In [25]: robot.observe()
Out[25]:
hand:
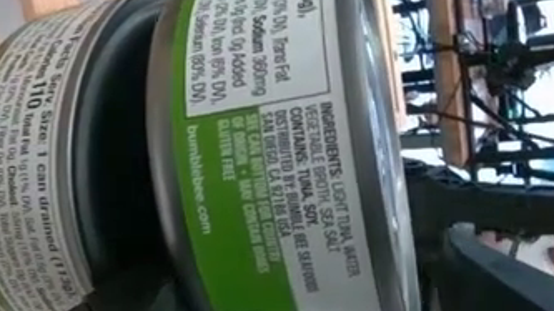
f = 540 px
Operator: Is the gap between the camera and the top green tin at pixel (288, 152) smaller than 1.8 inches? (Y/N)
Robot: N.
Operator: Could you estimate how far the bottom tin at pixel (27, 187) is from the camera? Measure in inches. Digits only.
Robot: 3.6
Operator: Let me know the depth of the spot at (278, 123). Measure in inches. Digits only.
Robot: 3.1
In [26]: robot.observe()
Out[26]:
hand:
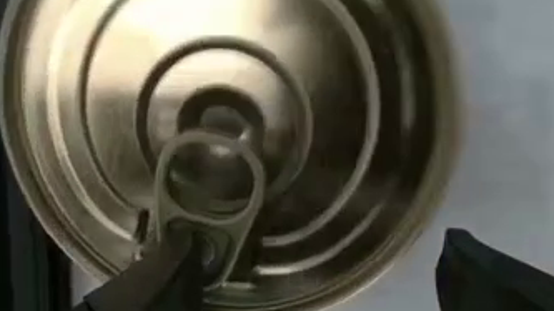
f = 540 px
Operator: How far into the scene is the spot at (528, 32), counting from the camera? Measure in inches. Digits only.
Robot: 5.4
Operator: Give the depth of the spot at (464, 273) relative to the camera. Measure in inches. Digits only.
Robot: 3.6
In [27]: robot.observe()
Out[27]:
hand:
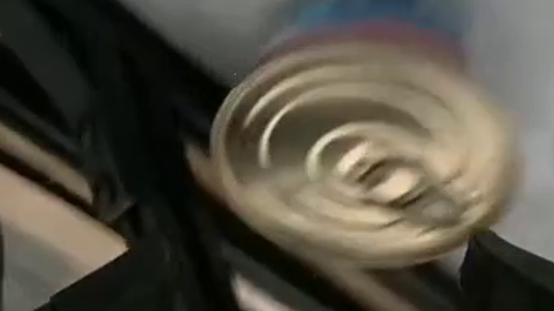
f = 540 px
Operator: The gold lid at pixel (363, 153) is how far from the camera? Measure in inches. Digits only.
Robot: 6.4
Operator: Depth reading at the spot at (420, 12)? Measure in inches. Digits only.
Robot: 6.5
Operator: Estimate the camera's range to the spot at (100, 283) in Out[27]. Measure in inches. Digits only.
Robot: 3.2
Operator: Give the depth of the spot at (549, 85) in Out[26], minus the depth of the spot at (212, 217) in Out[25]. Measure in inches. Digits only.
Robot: 2.2
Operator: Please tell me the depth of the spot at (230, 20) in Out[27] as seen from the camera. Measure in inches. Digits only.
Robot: 7.6
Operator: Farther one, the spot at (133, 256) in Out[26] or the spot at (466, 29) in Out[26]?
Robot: spot at (466, 29) in Out[26]
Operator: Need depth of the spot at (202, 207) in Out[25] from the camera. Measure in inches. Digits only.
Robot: 3.3
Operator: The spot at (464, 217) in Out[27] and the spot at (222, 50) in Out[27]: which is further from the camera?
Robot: spot at (222, 50) in Out[27]
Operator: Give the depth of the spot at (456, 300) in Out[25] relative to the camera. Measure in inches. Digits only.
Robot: 3.7
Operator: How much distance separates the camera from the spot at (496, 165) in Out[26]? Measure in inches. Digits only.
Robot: 5.7
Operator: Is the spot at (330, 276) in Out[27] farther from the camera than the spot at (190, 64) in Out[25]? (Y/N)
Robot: Y.
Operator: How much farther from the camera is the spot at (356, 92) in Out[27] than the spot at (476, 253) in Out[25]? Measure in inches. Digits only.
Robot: 2.2
